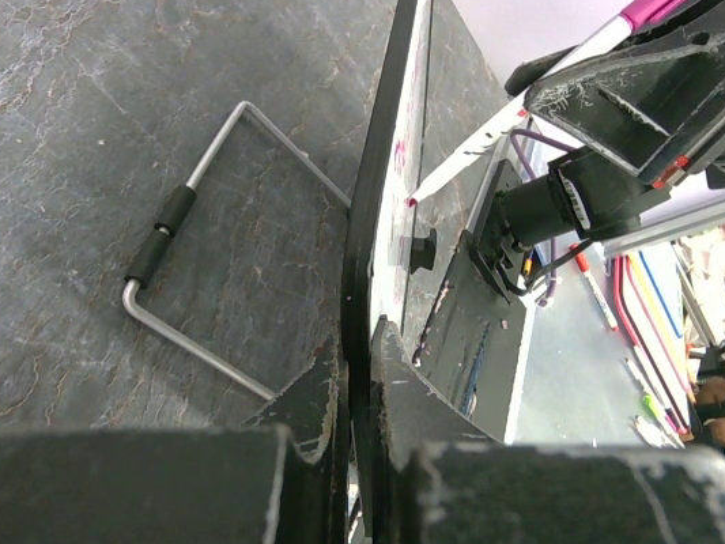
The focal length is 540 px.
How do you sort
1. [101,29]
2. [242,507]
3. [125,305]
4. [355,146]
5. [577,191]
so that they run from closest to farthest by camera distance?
[242,507] < [125,305] < [101,29] < [355,146] < [577,191]

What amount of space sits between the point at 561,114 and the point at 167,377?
213 millimetres

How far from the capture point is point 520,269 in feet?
1.788

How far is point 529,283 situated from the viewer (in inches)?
22.01

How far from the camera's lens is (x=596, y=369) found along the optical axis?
26.03 inches

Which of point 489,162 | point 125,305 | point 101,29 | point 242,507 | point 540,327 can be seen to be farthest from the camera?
point 489,162

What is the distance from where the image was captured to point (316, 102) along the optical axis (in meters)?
0.378

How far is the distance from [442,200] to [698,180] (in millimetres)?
538

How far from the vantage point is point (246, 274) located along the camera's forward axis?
0.279 meters

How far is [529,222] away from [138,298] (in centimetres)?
39.9

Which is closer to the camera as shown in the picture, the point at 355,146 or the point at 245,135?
the point at 245,135

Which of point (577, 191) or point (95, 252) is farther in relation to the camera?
point (577, 191)

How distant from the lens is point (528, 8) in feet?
2.253

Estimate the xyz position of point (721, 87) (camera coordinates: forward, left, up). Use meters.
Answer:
(0.242, -0.167, 0.086)

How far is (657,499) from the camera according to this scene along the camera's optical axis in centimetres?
3.0

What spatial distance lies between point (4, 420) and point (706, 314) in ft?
5.265

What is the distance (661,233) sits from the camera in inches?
33.06

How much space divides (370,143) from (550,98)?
15.7 cm

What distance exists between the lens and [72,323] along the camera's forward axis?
8.11 inches

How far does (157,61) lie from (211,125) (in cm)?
4.1

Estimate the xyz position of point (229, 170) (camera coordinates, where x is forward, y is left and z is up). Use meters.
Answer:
(0.292, 0.073, 0.056)

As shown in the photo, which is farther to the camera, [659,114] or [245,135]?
[245,135]

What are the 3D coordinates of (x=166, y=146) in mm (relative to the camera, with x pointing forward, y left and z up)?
(266, 98, 63)
